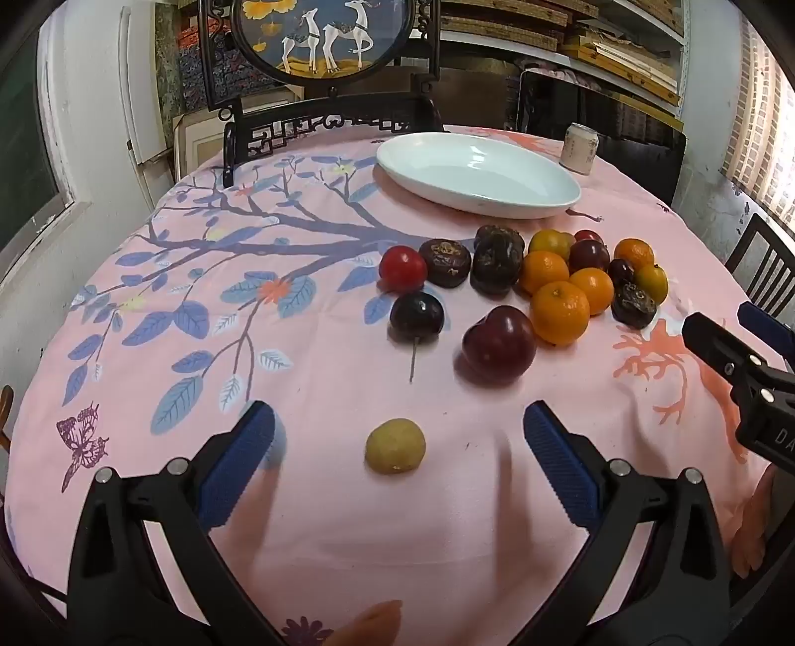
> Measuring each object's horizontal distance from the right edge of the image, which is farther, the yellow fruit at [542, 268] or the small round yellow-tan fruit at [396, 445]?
the small round yellow-tan fruit
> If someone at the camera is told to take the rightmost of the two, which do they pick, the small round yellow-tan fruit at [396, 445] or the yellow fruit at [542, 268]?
the yellow fruit
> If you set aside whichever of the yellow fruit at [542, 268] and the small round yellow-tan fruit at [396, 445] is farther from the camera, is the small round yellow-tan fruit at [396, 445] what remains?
yes
